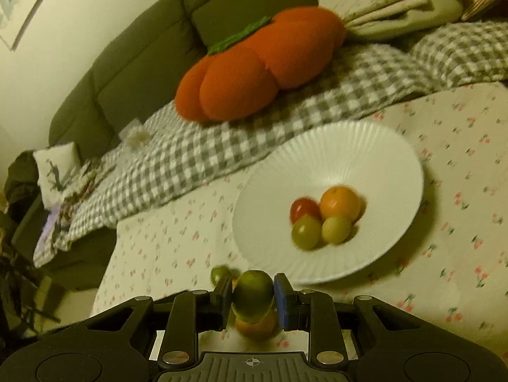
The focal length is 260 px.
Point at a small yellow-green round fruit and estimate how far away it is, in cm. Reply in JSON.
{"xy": [336, 228], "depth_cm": 21.8}
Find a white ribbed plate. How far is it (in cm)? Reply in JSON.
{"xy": [361, 155], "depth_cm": 27.0}
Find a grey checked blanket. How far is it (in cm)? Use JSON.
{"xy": [365, 79], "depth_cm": 32.6}
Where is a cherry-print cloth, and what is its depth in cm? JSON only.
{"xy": [461, 270], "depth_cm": 16.1}
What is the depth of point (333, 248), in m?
0.23
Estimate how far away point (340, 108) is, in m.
0.33
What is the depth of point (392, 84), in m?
0.29
